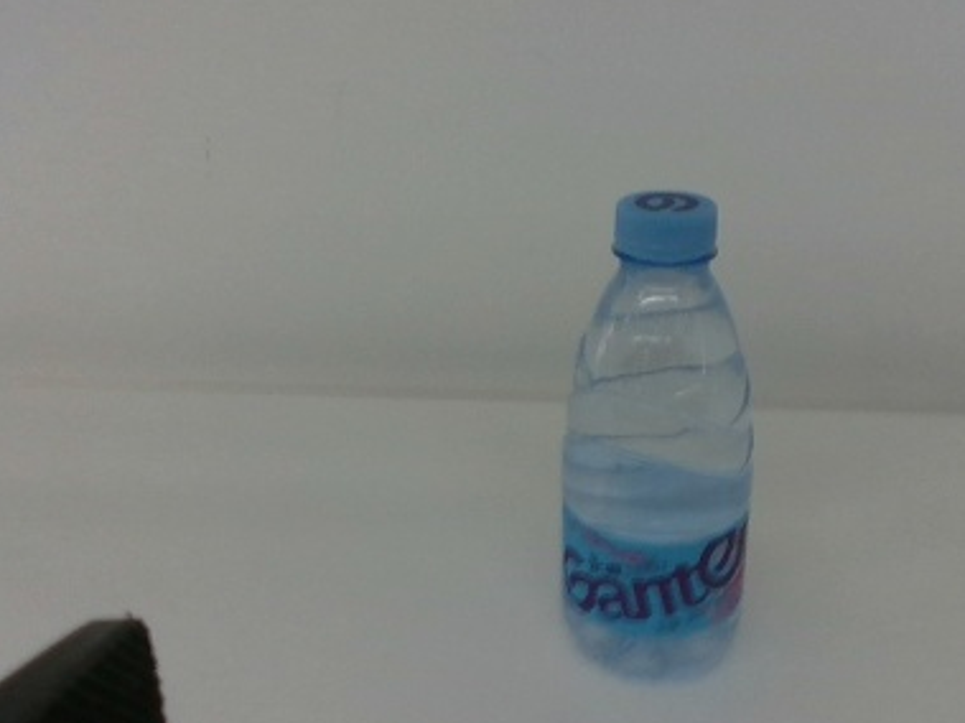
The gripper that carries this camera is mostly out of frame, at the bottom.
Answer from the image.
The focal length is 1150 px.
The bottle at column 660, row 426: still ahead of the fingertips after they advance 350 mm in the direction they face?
No.
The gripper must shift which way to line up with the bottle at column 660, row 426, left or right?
Right.
